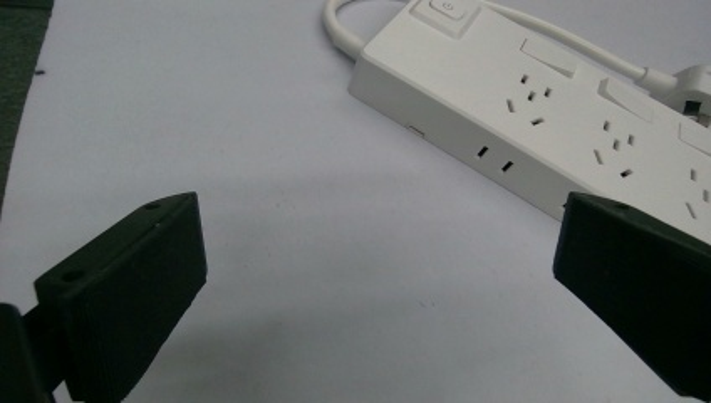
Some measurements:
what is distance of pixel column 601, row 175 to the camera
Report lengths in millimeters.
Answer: 154 mm
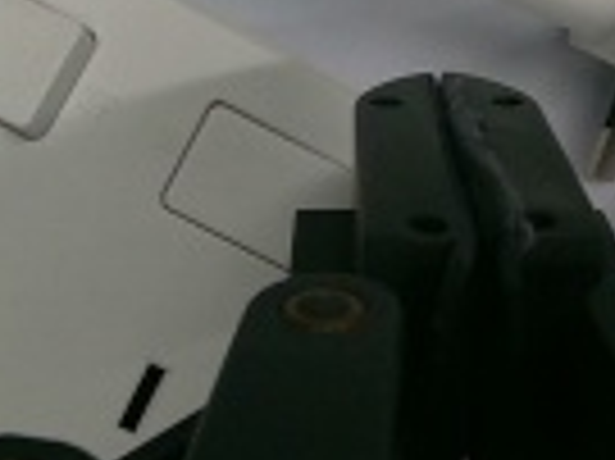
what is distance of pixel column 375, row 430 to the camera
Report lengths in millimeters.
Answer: 61 mm
